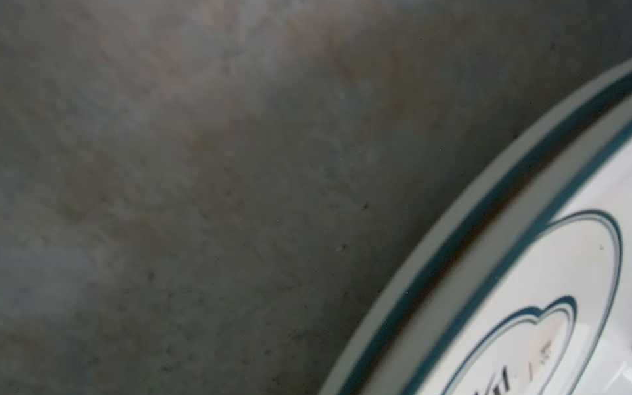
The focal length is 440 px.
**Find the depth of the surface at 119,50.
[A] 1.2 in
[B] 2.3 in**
[B]

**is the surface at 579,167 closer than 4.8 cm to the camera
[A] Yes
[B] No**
[B]

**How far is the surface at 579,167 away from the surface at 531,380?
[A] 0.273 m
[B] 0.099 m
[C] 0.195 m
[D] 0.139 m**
[B]

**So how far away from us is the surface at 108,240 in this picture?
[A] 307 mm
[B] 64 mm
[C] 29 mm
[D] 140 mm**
[B]

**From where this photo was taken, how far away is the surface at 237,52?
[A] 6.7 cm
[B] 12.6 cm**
[A]

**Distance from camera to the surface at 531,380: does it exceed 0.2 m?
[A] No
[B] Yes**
[A]

